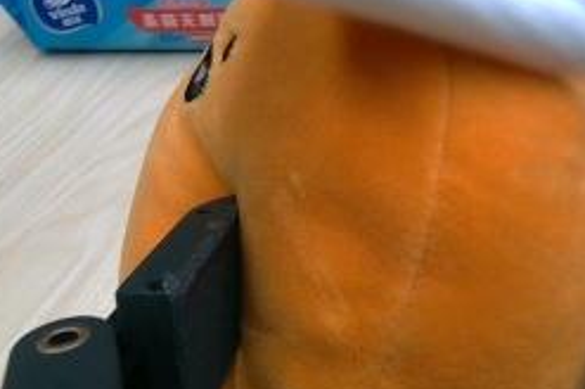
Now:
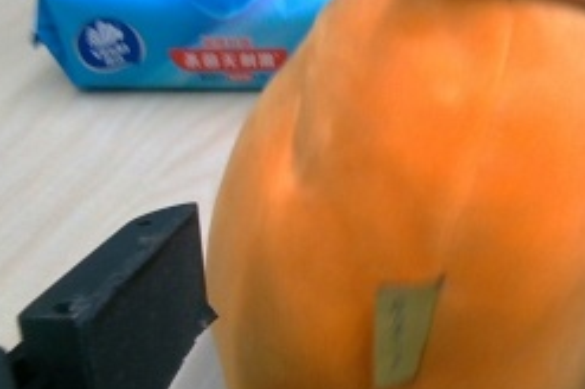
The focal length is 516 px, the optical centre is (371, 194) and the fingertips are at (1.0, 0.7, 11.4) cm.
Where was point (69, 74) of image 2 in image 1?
[30, 35]
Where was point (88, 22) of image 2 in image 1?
out of view
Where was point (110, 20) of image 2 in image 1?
out of view
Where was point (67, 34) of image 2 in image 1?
out of view
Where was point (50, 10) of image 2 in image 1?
out of view
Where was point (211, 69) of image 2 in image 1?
[170, 30]
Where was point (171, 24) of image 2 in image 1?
out of view
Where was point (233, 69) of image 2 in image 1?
[192, 29]
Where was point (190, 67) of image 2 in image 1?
[149, 27]
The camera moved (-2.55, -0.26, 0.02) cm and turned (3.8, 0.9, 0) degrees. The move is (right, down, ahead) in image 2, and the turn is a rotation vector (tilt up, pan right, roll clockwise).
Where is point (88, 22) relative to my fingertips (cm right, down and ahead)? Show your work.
In image 1: out of view, so can't triangulate
Estimated depth ≈ 25.8 cm
Right of the camera ≈ -14.3 cm
Down from the camera ≈ -8.7 cm
Offset = (right, down, depth) - fingertips = (-14.3, -8.7, 25.8) - (1.0, 0.7, 11.4) = (-15.3, -9.4, 14.4) cm
Would closing now pinch that exact spot? no
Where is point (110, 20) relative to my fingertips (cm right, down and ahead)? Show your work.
In image 1: out of view, so can't triangulate
Estimated depth ≈ 25.8 cm
Right of the camera ≈ -13.2 cm
Down from the camera ≈ -8.8 cm
Offset = (right, down, depth) - fingertips = (-13.2, -8.8, 25.8) - (1.0, 0.7, 11.4) = (-14.2, -9.5, 14.4) cm
Would closing now pinch that exact spot? no
